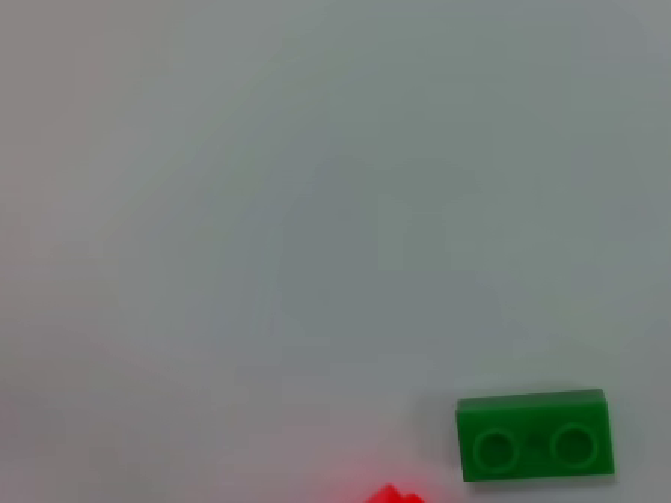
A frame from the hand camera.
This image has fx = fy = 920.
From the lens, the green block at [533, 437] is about 19.0cm away.
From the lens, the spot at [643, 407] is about 19.5cm away.
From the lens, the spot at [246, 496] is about 21.4cm away.
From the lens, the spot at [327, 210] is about 20.3cm away.
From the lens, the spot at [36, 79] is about 21.1cm away.
